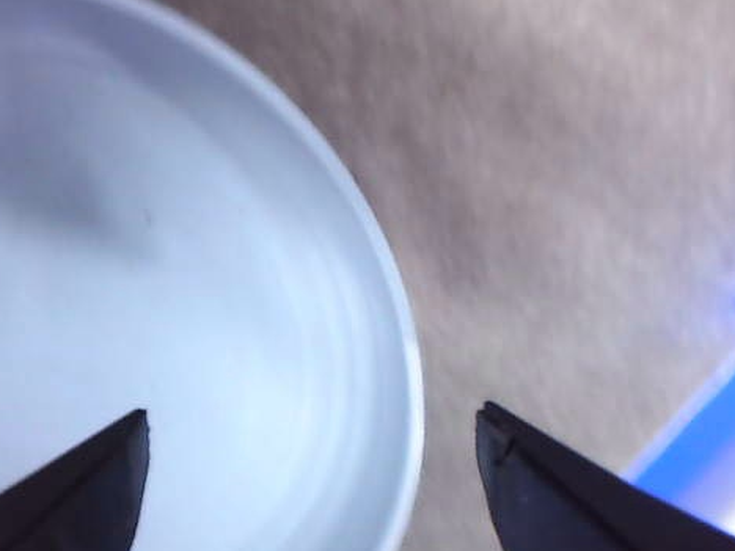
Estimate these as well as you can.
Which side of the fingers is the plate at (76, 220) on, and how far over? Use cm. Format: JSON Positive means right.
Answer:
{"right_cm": -6.3}
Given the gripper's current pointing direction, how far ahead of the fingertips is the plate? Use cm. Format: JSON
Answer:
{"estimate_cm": 7.7}
